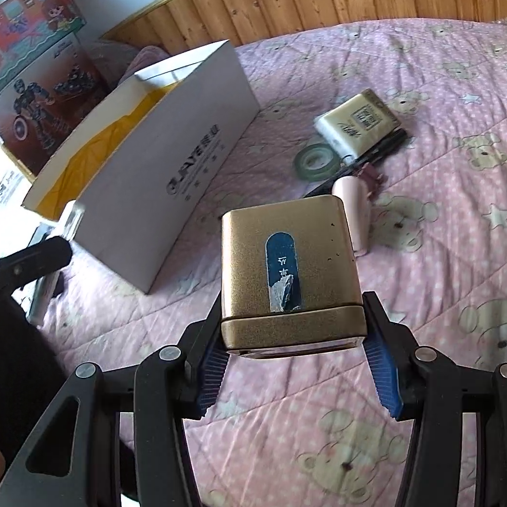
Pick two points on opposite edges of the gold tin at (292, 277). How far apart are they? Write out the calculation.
Physical size ~ 4.4 cm
Edges: (222, 289), (355, 268)
Apparent size = sqrt((355 - 222)**2 + (289 - 268)**2) = 135 px
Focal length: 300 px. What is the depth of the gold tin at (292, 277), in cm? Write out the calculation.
Depth = focal length * physical size / apparent size = 300 * 4.4 / 135 = 9.8 cm
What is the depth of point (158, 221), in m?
0.274
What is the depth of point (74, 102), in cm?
71.6
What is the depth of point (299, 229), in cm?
9.9
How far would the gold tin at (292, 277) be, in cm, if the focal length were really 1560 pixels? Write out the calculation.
Depth = focal length * physical size / apparent size = 1560 * 4.4 / 135 = 50.8 cm
